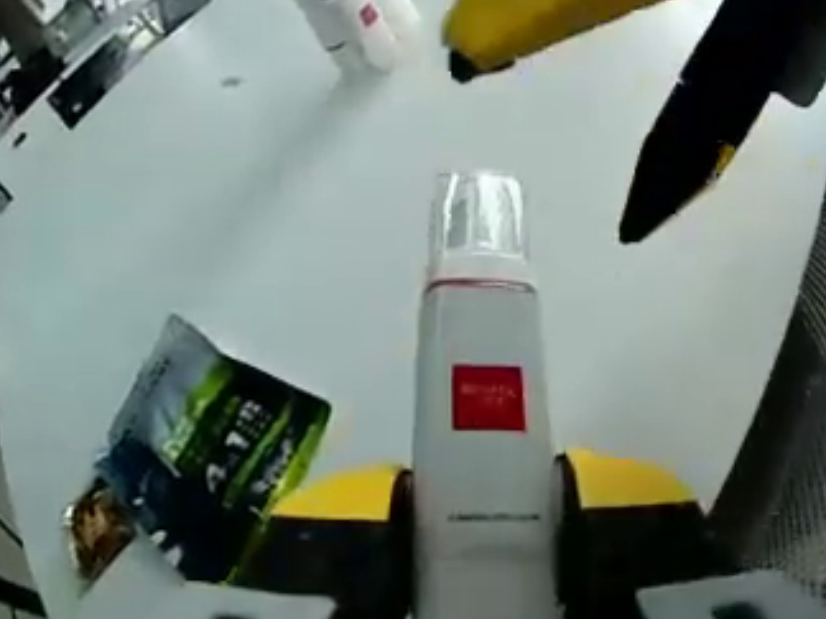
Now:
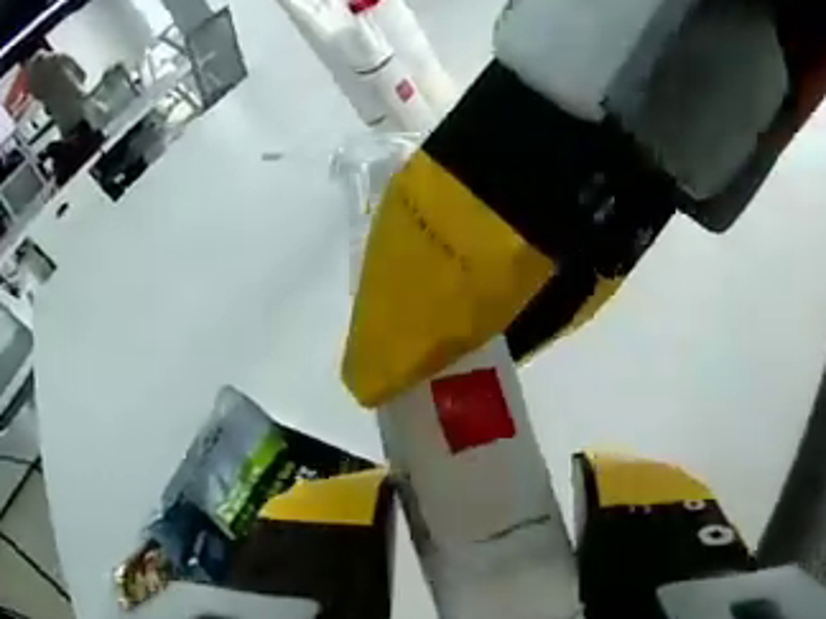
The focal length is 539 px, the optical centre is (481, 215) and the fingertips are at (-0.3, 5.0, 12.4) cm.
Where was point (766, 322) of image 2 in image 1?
[730, 284]
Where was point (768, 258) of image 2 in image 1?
[739, 222]
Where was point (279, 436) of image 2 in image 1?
[225, 368]
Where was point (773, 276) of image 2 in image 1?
[742, 240]
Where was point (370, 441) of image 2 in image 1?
[314, 375]
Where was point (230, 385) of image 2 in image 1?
[176, 314]
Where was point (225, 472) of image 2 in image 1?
[171, 406]
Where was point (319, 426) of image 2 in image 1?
[264, 358]
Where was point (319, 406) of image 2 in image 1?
[263, 337]
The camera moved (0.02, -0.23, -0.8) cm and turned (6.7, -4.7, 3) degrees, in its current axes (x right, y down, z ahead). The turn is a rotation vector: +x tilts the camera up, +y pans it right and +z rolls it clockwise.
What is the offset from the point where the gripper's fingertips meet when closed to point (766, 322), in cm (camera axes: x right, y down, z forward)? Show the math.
Same point in image 1: (730, 284)
Lens distortion: too large to triangulate
Estimated depth: about 20.1 cm
Right of the camera: about 12.0 cm
Down from the camera: about 4.5 cm
From the fingertips = (right, down, depth) - fingertips = (12.0, 4.5, 20.1) - (-0.3, 5.0, 12.4) = (12.3, -0.5, 7.7) cm
Would the fingertips close on that exact spot? no
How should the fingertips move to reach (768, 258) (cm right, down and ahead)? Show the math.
Same point in image 1: (739, 222)
Lens distortion: too large to triangulate
Estimated depth: about 22.2 cm
Right of the camera: about 13.2 cm
Down from the camera: about 2.0 cm
From the fingertips = (right, down, depth) - fingertips = (13.2, 2.0, 22.2) - (-0.3, 5.0, 12.4) = (13.5, -3.0, 9.8) cm
Would the fingertips close on that exact spot? no
